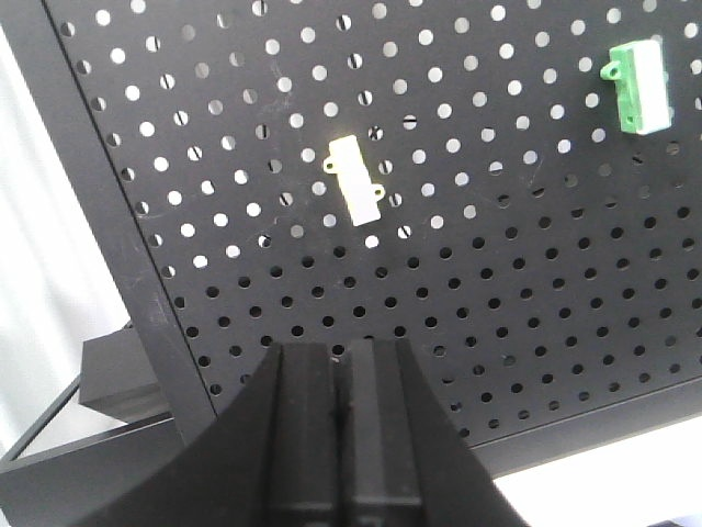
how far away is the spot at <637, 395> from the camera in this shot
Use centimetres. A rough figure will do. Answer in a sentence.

Seen from the camera, the spot at <637, 395> lies at a depth of 27 cm.

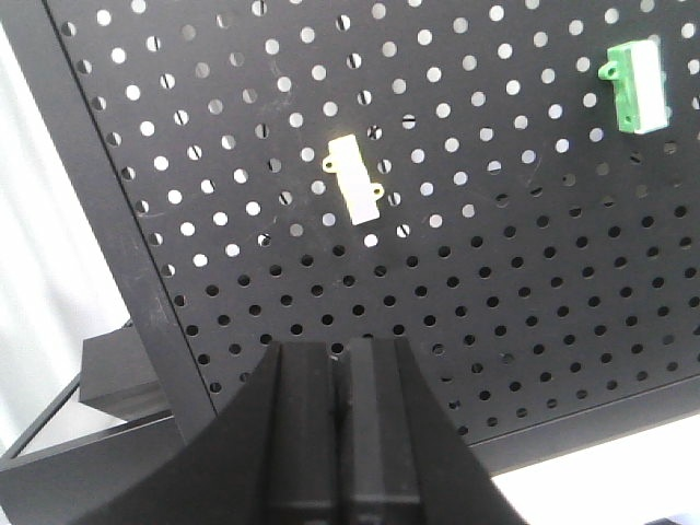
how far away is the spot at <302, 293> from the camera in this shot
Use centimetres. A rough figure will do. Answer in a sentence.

Seen from the camera, the spot at <302, 293> lies at a depth of 25 cm.

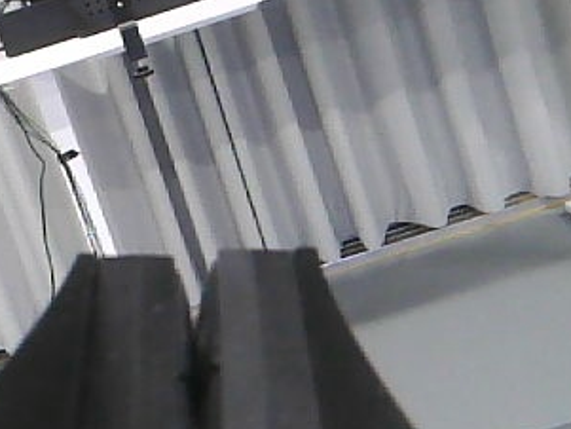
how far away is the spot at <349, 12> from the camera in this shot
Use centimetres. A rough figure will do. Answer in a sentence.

Seen from the camera, the spot at <349, 12> lies at a depth of 218 cm.

